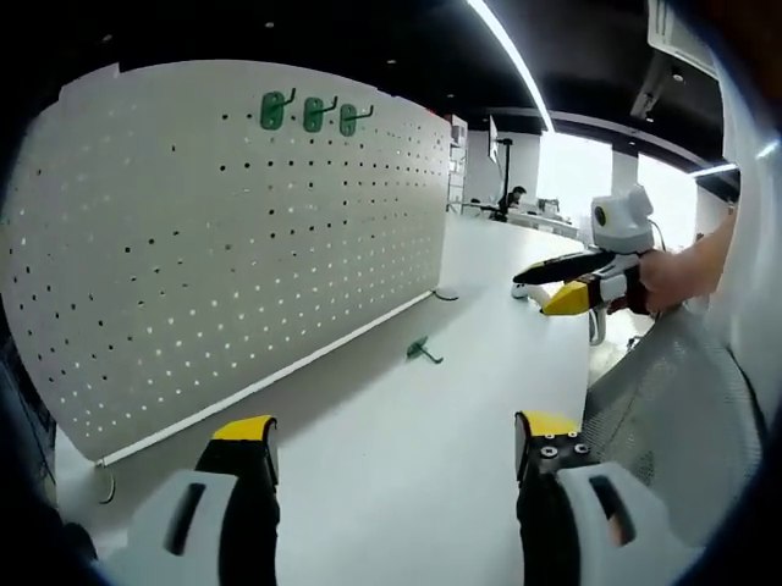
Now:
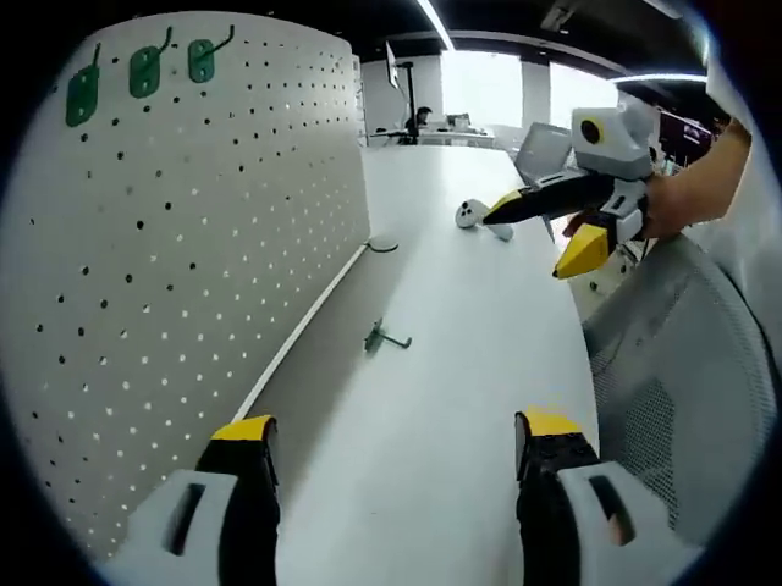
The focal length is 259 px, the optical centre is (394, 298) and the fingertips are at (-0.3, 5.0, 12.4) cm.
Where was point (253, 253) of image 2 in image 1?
[336, 264]
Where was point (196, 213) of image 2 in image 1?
[294, 223]
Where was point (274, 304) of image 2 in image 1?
[339, 307]
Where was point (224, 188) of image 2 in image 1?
[324, 213]
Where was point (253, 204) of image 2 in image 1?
[346, 231]
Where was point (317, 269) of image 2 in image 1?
[380, 297]
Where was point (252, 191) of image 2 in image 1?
[348, 221]
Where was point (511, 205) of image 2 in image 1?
[539, 270]
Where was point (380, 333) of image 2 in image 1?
[422, 348]
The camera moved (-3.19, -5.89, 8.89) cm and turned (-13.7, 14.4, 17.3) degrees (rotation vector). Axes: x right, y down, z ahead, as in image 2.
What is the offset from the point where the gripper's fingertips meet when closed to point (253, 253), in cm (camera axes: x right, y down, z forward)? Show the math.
Same point in image 1: (336, 264)
Lens distortion: too large to triangulate
Depth ≈ 21.5 cm
Right of the camera ≈ -13.2 cm
Down from the camera ≈ -4.2 cm
Offset = (right, down, depth) - fingertips = (-13.2, -4.2, 21.5) - (-0.3, 5.0, 12.4) = (-12.9, -9.2, 9.1) cm
Would closing now pinch that exact spot? no
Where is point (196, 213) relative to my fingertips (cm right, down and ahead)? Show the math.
Same point in image 1: (294, 223)
Lens distortion: too large to triangulate
Depth ≈ 14.4 cm
Right of the camera ≈ -14.9 cm
Down from the camera ≈ -6.4 cm
Offset = (right, down, depth) - fingertips = (-14.9, -6.4, 14.4) - (-0.3, 5.0, 12.4) = (-14.6, -11.4, 2.0) cm
Would closing now pinch that exact spot? no
